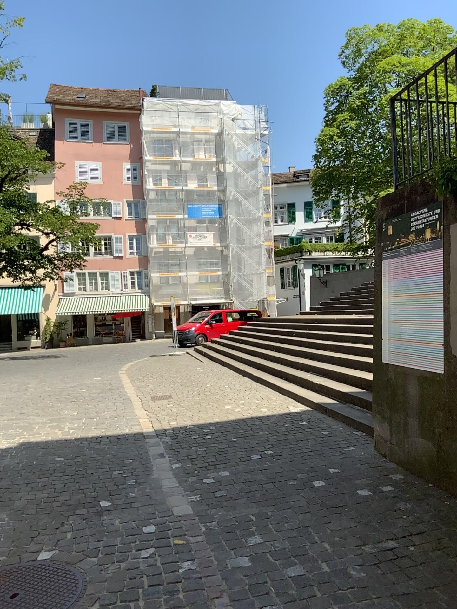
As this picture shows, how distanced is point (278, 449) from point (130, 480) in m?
1.47

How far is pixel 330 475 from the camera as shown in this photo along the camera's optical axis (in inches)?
163

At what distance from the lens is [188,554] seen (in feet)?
9.81

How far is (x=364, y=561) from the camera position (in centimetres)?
279

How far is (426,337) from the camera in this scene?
398 cm

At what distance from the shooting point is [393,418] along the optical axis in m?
4.47

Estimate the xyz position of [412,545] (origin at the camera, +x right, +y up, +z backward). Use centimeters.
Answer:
(105, -140, -293)

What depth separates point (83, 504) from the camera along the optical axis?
3852mm

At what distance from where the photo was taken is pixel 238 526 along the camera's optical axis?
334cm

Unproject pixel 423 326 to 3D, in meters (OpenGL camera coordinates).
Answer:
(1.53, -0.18, -4.00)

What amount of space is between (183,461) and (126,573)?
1.99 metres

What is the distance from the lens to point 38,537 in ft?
10.8

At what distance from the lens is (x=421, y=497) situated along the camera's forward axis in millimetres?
3584

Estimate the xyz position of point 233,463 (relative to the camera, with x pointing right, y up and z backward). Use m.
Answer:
(0.03, -1.47, -4.62)
